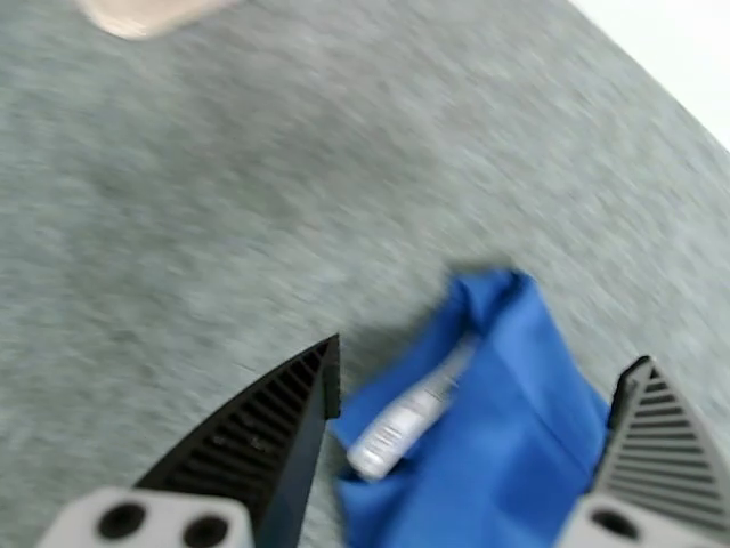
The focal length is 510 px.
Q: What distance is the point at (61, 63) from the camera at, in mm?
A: 234 mm
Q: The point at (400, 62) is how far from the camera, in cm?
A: 26.3 cm
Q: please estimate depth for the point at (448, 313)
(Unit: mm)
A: 228 mm
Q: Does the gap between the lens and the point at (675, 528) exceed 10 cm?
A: No
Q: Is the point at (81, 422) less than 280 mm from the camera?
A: Yes
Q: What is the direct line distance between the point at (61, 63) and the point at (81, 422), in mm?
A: 159 mm
